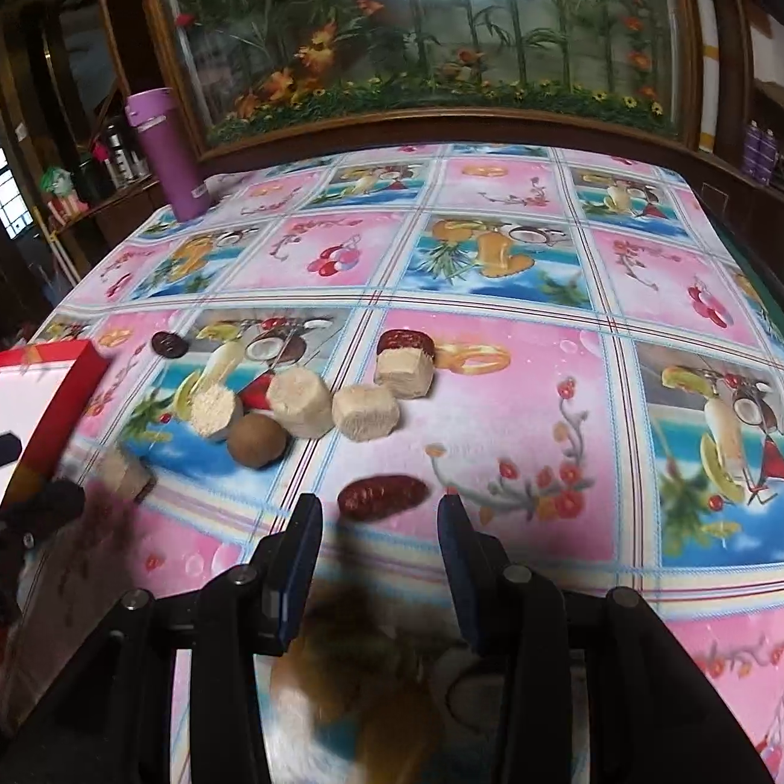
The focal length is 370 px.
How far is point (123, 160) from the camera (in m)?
1.128
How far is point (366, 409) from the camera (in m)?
0.147
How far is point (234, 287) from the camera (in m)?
0.266
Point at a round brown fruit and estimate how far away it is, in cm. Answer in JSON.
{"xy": [257, 444], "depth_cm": 14.9}
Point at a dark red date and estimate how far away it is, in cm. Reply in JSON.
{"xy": [366, 495], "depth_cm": 13.1}
